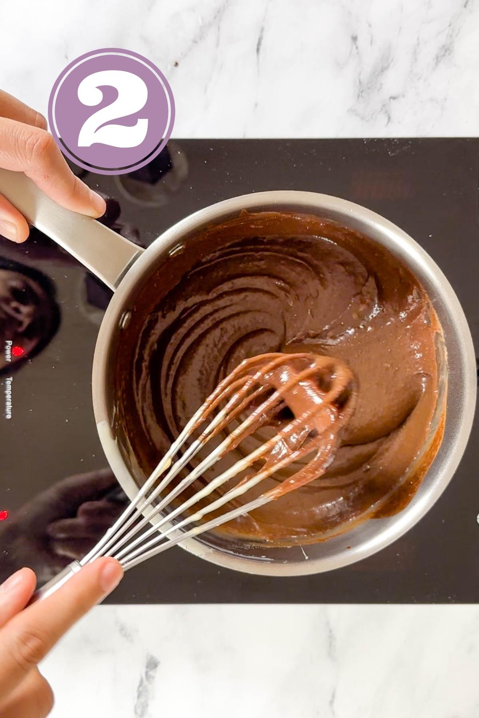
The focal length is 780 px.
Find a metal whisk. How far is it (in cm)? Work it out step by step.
Position in the image: (249, 407)
Opposite edges: (36, 596), (346, 366)
Size in pixels = sqrt((346 - 36)^2 + (596 - 366)^2) = 386 px
True size ≈ 17.3 cm
Distance from the camera = focal length * true size / size in pixels = 780 * 17.3 / 386 = 35.0 cm
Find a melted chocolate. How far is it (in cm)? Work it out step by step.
Position in the image: (291, 316)
Opposite edges: (162, 267), (432, 456)
Size in pixels = sqrt((432 - 162)^2 + (456 - 267)^2) = 330 px
True size ≈ 15.7 cm
Distance from the camera = focal length * true size / size in pixels = 780 * 15.7 / 330 = 37.1 cm
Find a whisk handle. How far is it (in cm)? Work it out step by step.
Position in the image: (56, 581)
Opposite edges: (28, 604), (79, 563)
Size in pixels = sqrt((79 - 28)^2 + (604 - 563)^2) = 65 px
True size ≈ 2.8 cm
Distance from the camera = focal length * true size / size in pixels = 780 * 2.8 / 65 = 33.6 cm
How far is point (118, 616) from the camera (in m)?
0.41
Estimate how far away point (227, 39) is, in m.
0.41
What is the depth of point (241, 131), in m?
0.41
